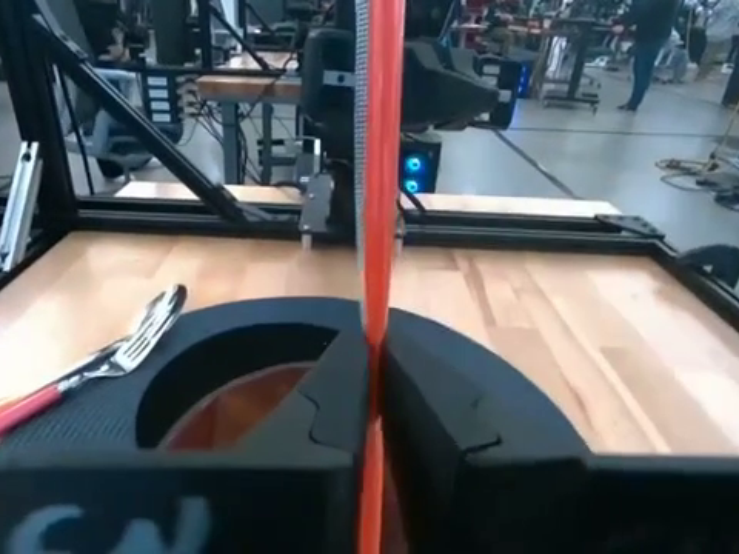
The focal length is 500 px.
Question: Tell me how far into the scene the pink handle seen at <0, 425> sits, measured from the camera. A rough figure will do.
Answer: 0.32 metres

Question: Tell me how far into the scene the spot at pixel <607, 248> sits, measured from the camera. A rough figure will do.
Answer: 0.67 metres

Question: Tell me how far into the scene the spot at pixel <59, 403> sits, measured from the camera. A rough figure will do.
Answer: 0.36 metres

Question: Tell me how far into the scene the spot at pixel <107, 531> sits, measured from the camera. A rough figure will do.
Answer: 0.03 metres

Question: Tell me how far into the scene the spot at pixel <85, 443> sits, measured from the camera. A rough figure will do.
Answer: 0.32 metres

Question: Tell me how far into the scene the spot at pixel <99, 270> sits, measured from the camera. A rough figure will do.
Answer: 0.55 metres

